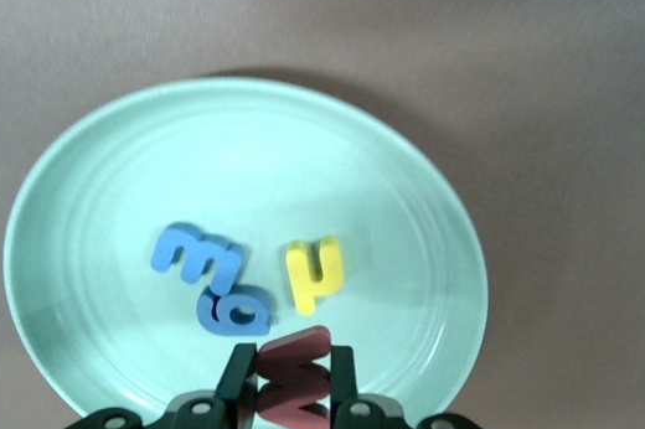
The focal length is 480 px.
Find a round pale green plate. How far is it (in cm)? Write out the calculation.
Location: (267, 164)
Opposite edges: (5, 248), (481, 253)
Span in the image = √((481 − 5)² + (253 − 248)²) = 476 px
Physical span ≈ 18.7 cm
Distance from the camera = focal length × physical span / span in the image = 480 × 18.7 / 476 = 18.9 cm
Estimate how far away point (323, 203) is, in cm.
20.1
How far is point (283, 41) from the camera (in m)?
0.181
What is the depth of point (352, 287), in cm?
21.7
